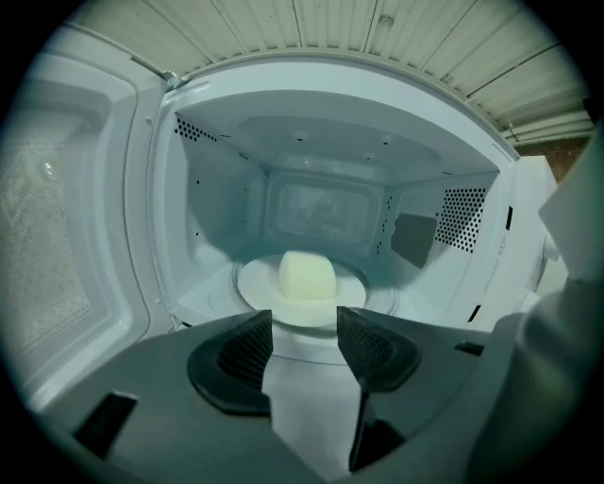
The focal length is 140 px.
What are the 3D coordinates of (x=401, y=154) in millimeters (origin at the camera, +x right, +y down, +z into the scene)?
(125, -110, 144)

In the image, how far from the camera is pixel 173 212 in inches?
3.93

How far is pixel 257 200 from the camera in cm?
30.7

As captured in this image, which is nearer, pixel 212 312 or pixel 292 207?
pixel 212 312

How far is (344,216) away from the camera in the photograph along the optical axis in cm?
33.9

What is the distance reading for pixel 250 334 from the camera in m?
0.07

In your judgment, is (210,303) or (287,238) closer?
(210,303)

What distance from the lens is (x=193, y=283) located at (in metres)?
0.13

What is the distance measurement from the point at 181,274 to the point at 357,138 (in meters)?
0.24

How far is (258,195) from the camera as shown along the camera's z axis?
0.30 m

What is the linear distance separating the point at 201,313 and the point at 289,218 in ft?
0.92

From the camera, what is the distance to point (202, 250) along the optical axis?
0.17 meters

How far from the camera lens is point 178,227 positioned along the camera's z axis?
10.9cm

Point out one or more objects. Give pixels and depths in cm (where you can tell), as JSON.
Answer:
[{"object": "open door", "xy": [66, 236]}, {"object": "white dish", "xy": [255, 284], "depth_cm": 15.3}]

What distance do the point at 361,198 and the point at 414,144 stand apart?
22.7cm

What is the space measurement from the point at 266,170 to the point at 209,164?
17.6cm

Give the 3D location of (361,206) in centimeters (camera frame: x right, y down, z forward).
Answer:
(14.2, -8.3, 32.6)

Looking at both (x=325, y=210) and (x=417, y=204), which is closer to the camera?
(x=417, y=204)
